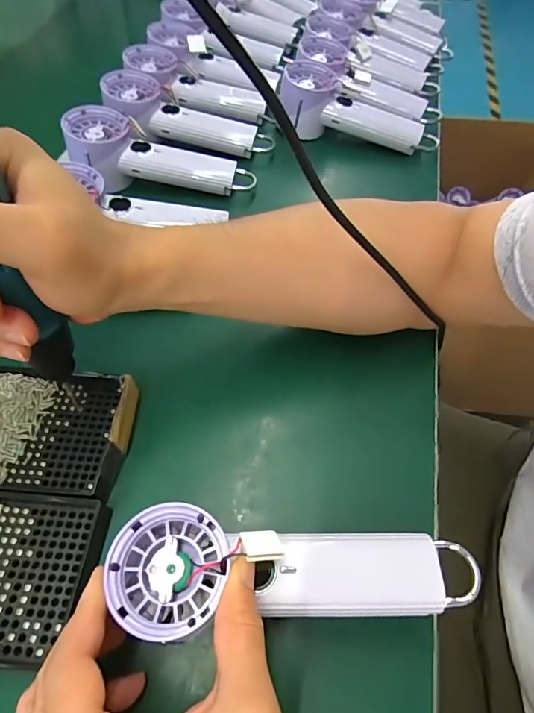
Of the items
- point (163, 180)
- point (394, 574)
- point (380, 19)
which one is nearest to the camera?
point (394, 574)

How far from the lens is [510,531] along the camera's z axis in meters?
0.361

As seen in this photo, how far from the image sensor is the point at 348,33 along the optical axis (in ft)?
1.888

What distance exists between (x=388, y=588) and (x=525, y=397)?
769 millimetres

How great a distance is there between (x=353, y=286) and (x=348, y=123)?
31.9 centimetres

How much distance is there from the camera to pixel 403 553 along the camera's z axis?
233 millimetres

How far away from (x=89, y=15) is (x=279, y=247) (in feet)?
5.461

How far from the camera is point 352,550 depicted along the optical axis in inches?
9.18

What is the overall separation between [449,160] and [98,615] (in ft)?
4.534

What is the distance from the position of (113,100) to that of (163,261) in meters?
0.337

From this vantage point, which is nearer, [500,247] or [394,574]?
[394,574]

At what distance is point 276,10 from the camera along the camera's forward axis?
2.201 feet

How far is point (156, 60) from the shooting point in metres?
0.526

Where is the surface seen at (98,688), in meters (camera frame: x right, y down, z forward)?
(-0.068, 0.134, 0.170)

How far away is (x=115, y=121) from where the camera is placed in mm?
446

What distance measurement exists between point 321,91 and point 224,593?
1.708ft

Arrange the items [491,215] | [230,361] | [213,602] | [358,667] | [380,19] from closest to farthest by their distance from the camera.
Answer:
[213,602], [358,667], [491,215], [230,361], [380,19]

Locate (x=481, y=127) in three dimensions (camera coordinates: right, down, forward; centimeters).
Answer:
(58.9, -62.7, 117.0)

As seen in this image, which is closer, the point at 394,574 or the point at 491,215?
the point at 394,574

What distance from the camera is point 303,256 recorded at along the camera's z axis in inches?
10.22

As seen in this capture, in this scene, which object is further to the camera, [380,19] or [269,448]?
[380,19]

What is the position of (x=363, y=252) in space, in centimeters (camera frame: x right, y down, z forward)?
(5.9, -6.4, 26.0)

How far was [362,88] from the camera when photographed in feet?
1.733
